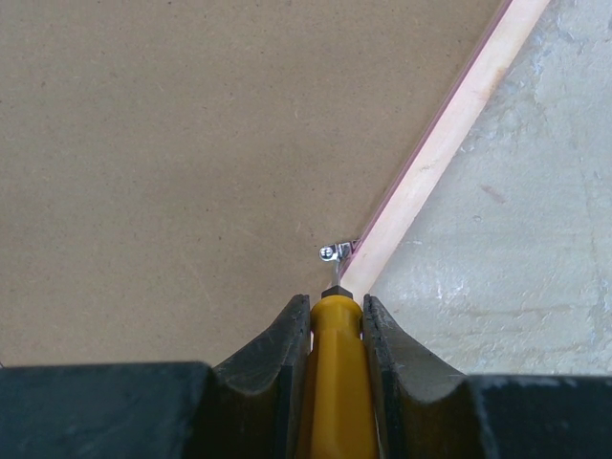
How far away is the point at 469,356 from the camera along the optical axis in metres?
0.222

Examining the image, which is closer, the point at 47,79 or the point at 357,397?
the point at 357,397

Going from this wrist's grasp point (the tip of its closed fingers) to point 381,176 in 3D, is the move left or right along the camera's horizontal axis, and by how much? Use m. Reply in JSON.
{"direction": "right", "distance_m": 0.024}

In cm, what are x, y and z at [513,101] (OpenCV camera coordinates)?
(10.6, -6.6, 20.4)

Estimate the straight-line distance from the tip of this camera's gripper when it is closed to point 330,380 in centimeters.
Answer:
4.5

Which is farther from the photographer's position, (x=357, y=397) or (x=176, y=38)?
(x=176, y=38)

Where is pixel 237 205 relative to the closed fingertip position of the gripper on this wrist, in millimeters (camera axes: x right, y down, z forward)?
(-43, -40, 51)

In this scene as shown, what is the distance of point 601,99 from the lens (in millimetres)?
204

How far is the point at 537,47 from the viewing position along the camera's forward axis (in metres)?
0.201

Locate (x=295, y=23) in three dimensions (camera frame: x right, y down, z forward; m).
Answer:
(-0.005, -0.093, 0.189)

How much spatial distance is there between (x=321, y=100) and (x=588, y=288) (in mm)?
179

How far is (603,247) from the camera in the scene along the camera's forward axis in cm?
21.5

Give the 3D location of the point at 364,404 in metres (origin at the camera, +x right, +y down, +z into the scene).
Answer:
(0.014, 0.042, 0.098)

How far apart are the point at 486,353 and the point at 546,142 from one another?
0.389ft

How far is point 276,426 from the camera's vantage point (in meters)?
0.075

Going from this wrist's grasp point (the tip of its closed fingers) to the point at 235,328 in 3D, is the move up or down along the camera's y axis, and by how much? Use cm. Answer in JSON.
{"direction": "down", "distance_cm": 2.0}

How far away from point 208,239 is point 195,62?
0.080 metres

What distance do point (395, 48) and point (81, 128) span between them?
146 millimetres

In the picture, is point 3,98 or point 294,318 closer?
point 294,318

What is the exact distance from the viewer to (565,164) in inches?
8.22

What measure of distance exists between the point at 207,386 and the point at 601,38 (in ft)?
0.834

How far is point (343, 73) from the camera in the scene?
0.192m

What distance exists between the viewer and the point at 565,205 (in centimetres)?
21.2

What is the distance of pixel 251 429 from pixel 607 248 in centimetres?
23.7

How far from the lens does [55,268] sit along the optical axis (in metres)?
0.201
